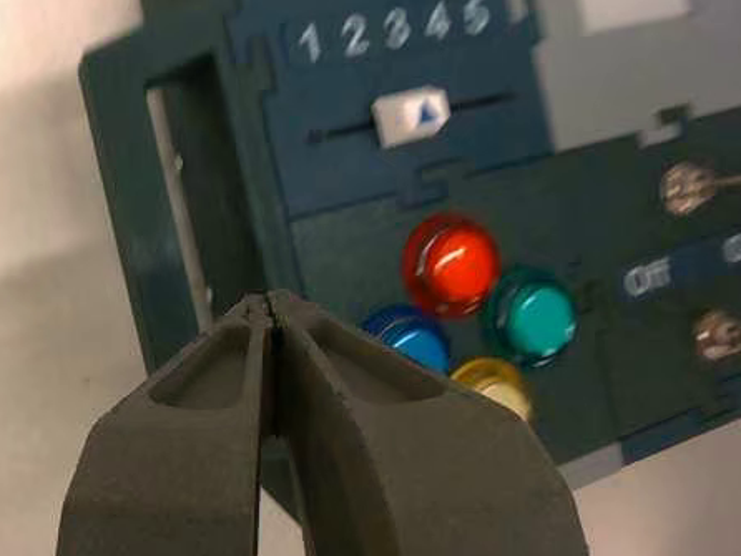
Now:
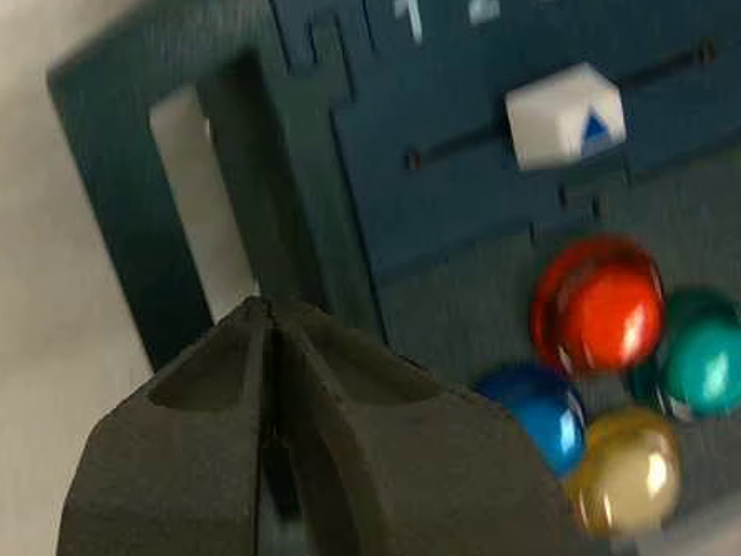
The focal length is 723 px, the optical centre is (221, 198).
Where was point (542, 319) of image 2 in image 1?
[411, 267]
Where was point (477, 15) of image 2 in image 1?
[351, 51]
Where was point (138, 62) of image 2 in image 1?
[139, 49]
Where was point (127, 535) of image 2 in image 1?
on the gripper
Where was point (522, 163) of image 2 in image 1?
[387, 145]
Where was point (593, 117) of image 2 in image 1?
[429, 106]
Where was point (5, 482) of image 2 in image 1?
out of view
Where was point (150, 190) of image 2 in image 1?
[139, 130]
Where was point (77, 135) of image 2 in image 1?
[96, 88]
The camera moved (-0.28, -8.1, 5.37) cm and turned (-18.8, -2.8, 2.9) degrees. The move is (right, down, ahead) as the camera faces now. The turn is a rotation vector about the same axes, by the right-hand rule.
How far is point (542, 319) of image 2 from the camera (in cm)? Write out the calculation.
Same point in image 1: (411, 267)
Lens distortion: small
Corrected for the turn = (411, 267) rotated by (18.8, 2.8, -2.9) degrees = (452, 15)
Disparity in y = 15 − 319 = -304 px
Pixels from centre = 15 − 198 = -183 px
Depth = (focal length × move down − pixels from centre × move ahead) / disparity = (723 × (-8.1) − (-183) × 5.37) / (-304) = (-5856.3 − (-982.71)) / (-304) = -4873.59 / (-304) = 16.0 cm
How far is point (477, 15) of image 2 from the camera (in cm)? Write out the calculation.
Same point in image 1: (351, 51)
Lens distortion: small
Corrected for the turn = (351, 51) rotated by (18.8, 2.8, -2.9) degrees = (393, -237)
Disparity in y = -237 − 15 = -252 px
Pixels from centre = -237 − 198 = -435 px
Depth = (focal length × move down − pixels from centre × move ahead) / disparity = (723 × (-8.1) − (-435) × 5.37) / (-252) = (-5856.3 − (-2335.95)) / (-252) = -3520.35 / (-252) = 14.0 cm
